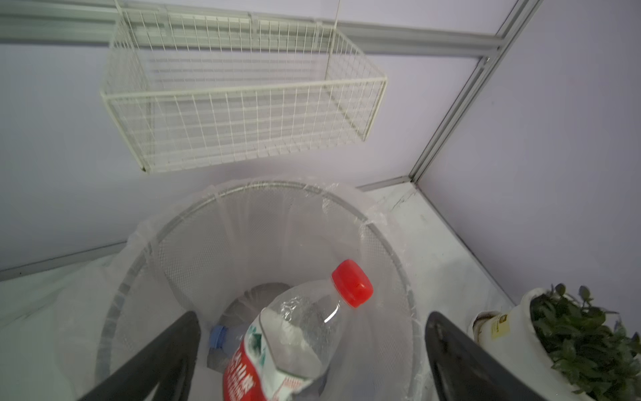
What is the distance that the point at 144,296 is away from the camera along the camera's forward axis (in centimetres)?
19.7

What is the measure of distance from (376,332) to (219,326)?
278 mm

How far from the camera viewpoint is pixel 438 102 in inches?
23.23

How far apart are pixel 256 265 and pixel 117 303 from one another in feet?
0.72

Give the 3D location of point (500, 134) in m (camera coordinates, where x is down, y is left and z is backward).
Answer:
(-0.143, -0.462, -0.555)

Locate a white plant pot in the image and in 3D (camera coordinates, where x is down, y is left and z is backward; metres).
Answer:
[496, 332], at (0.248, -0.355, -0.437)

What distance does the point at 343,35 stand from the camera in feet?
1.09

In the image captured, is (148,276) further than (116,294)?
Yes

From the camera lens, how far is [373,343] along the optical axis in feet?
0.82

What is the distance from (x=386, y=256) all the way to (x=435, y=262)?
0.42 meters

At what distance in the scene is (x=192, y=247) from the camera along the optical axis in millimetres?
251

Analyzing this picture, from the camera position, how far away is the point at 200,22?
0.28 metres

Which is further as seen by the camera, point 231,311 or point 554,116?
point 554,116

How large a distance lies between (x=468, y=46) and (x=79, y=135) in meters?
0.71

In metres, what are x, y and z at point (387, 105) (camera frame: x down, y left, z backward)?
(-0.200, -0.171, -0.526)

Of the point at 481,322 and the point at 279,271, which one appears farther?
the point at 481,322

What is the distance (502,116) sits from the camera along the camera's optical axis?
0.55 m

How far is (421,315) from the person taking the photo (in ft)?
0.68
